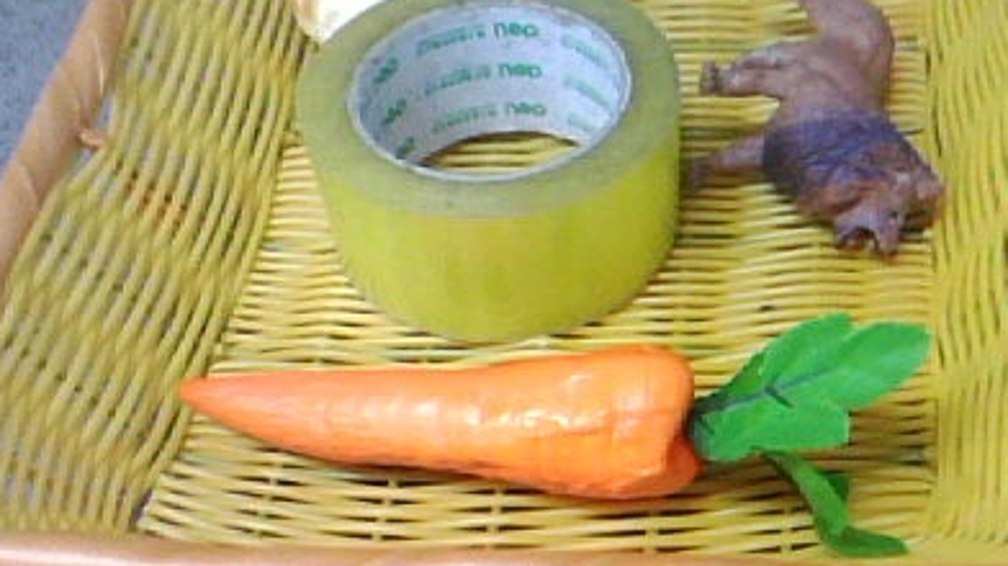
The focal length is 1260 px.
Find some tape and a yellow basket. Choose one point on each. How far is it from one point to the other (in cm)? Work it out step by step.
Tape: pixel (461, 253), depth ~ 34.4 cm
Yellow basket: pixel (153, 243), depth ~ 37.0 cm
Difference in the image plane ~ 9.3 cm
Depth difference = 37.0 - 34.4 = 2.6 cm
Total distance = sqrt(difference in the image plane**2 + depth difference**2) = sqrt(9.3**2 + 2.6**2) = 9.7 cm
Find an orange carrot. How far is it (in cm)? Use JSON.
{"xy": [564, 423], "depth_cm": 30.9}
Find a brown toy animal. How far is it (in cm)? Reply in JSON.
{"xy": [831, 150], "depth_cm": 37.5}
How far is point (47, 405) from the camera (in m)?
0.322
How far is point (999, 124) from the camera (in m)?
0.374
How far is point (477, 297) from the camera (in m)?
0.356
